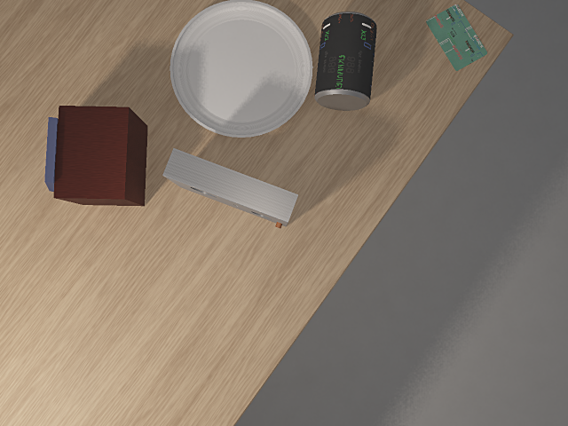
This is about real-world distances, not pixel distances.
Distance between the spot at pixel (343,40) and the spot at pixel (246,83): 14.9 cm
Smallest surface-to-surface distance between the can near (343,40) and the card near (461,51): 9.1 cm
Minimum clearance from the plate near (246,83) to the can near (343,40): 1.1 cm
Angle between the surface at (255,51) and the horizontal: 0°
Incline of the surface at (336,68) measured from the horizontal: 23°
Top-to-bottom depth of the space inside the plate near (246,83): 1.0 cm
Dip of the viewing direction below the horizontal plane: 85°
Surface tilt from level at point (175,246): 0°
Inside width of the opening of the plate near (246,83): 19.1 cm
